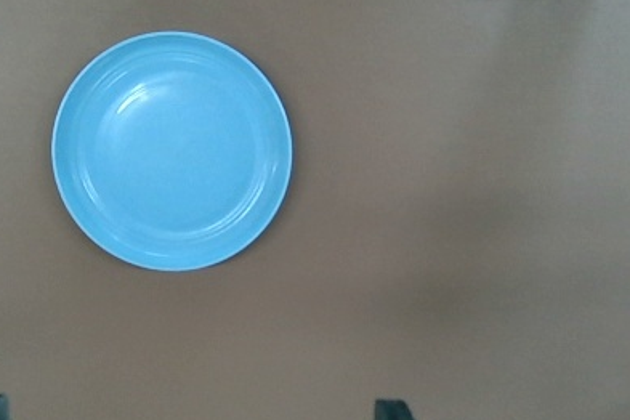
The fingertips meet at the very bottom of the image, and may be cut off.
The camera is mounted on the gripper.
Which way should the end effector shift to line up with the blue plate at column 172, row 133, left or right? Should be left.
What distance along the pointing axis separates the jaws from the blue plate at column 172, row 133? Approx. 37.9 cm.
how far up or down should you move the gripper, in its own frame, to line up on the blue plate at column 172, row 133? Shift 6.3 cm up.
